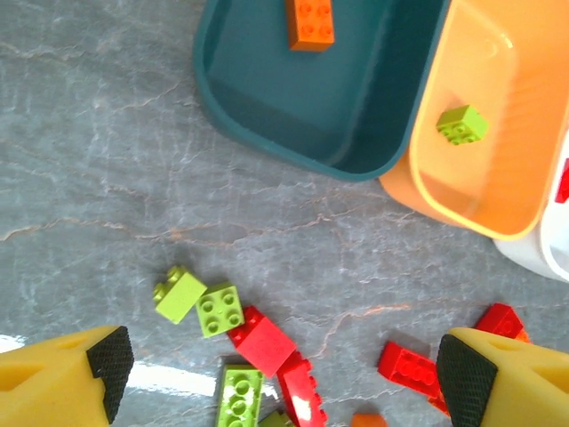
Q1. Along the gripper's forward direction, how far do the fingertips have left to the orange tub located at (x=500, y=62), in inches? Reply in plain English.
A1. Measured along the approach axis, the fingertips are short of the orange tub located at (x=500, y=62) by 13.7 in.

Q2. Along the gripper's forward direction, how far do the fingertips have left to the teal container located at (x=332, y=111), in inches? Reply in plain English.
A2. Measured along the approach axis, the fingertips are short of the teal container located at (x=332, y=111) by 9.7 in.

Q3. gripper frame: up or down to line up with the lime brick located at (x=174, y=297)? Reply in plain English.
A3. In the end effector's frame, the vertical direction toward the lime brick located at (x=174, y=297) is down.

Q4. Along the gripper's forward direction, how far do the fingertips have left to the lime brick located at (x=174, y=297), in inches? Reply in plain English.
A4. Measured along the approach axis, the fingertips are short of the lime brick located at (x=174, y=297) by 4.6 in.

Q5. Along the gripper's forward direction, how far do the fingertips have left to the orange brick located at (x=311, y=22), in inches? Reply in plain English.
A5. Measured along the approach axis, the fingertips are short of the orange brick located at (x=311, y=22) by 9.7 in.

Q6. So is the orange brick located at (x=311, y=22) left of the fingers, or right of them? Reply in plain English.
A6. Measured against the claw, the orange brick located at (x=311, y=22) lies right.

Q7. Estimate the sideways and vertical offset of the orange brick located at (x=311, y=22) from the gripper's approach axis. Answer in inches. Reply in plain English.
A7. The alignment correction needed for the orange brick located at (x=311, y=22) in the end effector's frame is 0.8 in right and 3.5 in up.

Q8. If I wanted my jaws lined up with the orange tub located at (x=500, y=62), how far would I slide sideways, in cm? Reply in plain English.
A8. Measured sideways from the fingers, the position of the orange tub located at (x=500, y=62) is 23.5 cm right.

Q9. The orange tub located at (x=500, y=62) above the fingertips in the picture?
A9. Yes.

